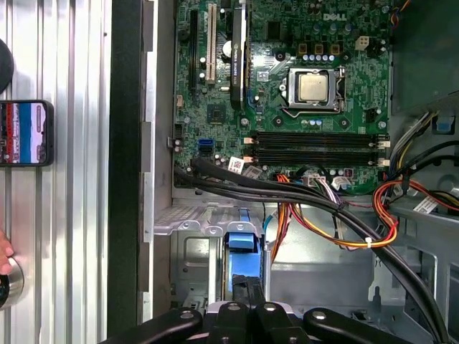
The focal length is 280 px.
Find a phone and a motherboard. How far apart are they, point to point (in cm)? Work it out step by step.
Phone: at (27, 123), depth ~ 33.5 cm
Motherboard: at (284, 79), depth ~ 32.2 cm
Offset across the image ~ 30.8 cm
Depth offset = 33.5 - 32.2 = 1.3 cm
Distance = sqrt(offset across the image**2 + depth offset**2) = sqrt(30.8**2 + 1.3**2) = 30.8 cm
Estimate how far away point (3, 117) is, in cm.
33.7
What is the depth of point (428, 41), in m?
0.268
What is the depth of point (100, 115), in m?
0.348
